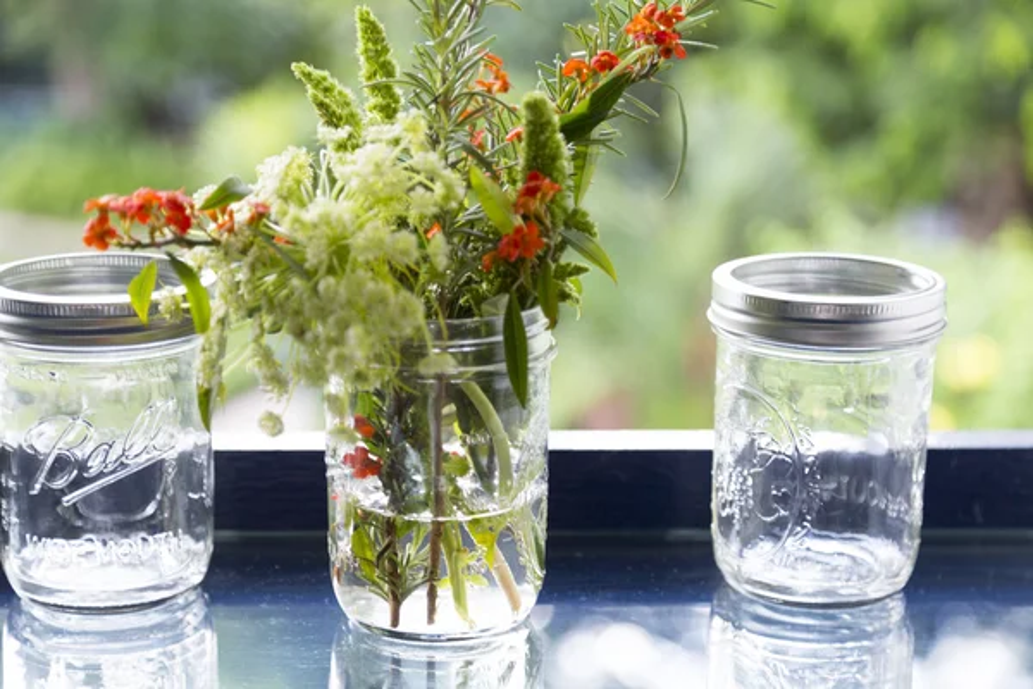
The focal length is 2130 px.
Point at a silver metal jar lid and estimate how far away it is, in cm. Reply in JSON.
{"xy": [828, 300], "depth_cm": 83.8}
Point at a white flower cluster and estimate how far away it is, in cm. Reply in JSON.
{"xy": [340, 257], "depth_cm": 75.3}
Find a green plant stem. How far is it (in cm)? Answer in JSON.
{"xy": [436, 500], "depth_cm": 81.0}
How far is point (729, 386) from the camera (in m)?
0.896
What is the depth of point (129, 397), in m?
0.869
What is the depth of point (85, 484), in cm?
87.4
